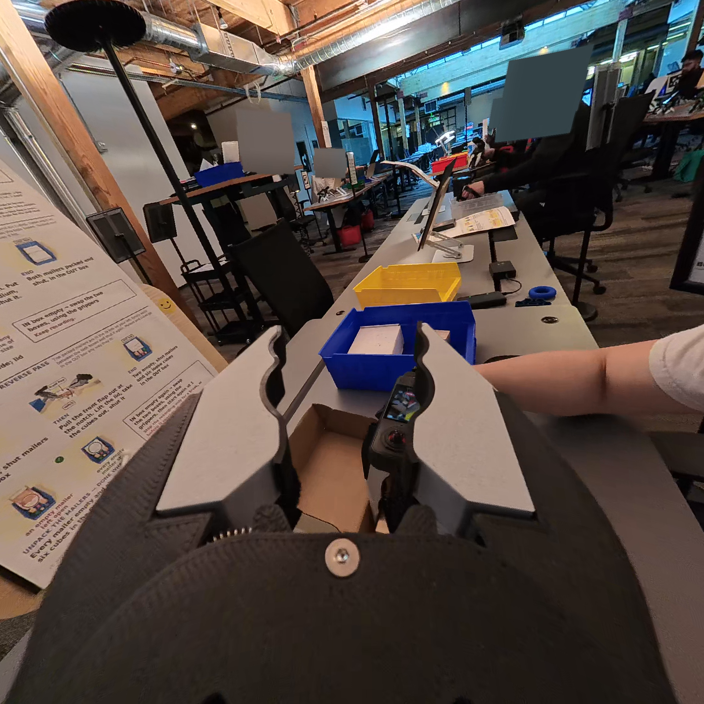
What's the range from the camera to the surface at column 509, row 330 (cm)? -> Roughly 70.1 centimetres.
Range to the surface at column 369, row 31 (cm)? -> I'd say 444.3 centimetres.
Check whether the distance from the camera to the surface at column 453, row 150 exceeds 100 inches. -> Yes.
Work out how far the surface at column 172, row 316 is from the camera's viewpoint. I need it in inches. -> Looks like 17.8 inches.
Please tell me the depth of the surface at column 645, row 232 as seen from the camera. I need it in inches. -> It's about 103.5 inches away.
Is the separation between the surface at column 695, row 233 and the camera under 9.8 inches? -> No.
